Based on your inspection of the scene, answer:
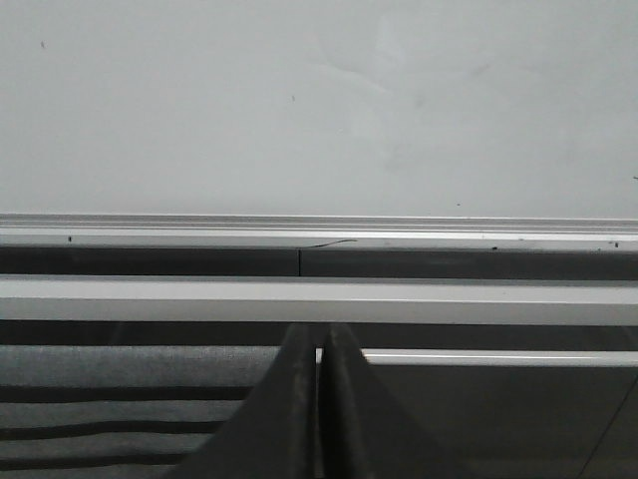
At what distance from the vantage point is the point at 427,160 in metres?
0.224

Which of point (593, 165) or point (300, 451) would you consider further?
point (593, 165)

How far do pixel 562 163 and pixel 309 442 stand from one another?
19.6cm

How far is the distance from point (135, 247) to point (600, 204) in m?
0.227

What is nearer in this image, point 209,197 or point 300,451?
point 300,451

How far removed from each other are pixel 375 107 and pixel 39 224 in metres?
0.174

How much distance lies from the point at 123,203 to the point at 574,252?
0.742 ft

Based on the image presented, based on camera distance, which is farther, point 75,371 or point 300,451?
point 75,371

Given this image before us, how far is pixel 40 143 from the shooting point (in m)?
0.218

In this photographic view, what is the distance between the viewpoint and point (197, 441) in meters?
0.344

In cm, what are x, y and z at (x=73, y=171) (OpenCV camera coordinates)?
(-11.2, -2.2, 22.6)

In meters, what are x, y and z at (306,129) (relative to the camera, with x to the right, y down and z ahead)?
(-0.006, -0.039, 0.215)

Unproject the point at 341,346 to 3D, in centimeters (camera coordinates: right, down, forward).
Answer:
(0.4, 2.5, 9.9)

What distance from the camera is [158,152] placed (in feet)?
0.724

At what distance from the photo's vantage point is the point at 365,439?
0.069 m

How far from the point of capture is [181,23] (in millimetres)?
194

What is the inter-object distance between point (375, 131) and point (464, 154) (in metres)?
0.042

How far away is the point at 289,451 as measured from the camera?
66mm

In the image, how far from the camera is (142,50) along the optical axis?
20.0cm

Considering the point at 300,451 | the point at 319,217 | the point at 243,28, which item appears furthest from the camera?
the point at 319,217

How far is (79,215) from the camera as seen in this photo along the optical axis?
0.794 feet

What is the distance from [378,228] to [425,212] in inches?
0.95

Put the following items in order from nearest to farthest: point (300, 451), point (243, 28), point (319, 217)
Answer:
point (300, 451) < point (243, 28) < point (319, 217)
